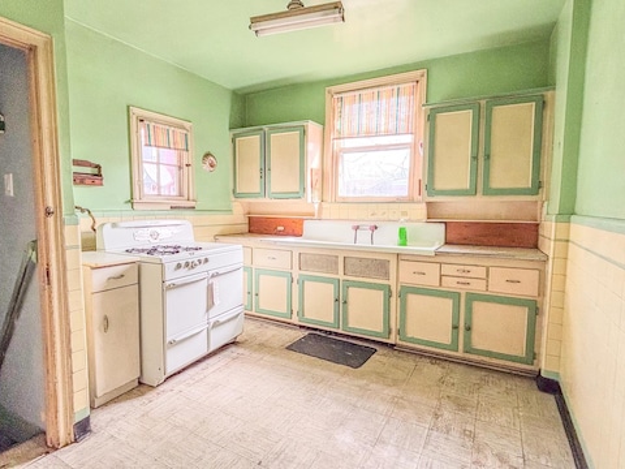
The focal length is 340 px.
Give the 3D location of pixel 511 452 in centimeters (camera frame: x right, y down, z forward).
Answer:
(103, 113, 175)

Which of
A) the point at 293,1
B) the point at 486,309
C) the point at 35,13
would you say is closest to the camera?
the point at 35,13

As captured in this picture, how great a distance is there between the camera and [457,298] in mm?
2665

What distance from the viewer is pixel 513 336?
2515mm

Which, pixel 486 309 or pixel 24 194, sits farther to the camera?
pixel 486 309

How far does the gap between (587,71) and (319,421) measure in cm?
267

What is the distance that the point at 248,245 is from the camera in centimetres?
359

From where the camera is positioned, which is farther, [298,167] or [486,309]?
[298,167]

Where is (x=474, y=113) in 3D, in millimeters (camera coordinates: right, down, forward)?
(1326, -983, 2755)

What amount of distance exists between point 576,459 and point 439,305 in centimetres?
122

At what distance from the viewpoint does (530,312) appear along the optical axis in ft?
8.04

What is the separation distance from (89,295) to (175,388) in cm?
86

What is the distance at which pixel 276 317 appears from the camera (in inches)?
138

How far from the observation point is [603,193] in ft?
5.48

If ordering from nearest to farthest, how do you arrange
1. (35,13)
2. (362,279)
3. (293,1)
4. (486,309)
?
1. (35,13)
2. (293,1)
3. (486,309)
4. (362,279)

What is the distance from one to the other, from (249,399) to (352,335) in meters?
1.25

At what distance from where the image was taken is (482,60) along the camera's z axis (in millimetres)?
2993

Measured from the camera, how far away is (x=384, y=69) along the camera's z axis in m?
3.39

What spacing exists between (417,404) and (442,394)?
0.78 ft

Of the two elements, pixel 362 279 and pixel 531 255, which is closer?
pixel 531 255

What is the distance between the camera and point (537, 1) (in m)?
2.26

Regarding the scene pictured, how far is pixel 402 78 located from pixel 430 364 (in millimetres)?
2640

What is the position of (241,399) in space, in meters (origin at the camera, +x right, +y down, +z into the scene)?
(-0.47, 1.09, 2.23)
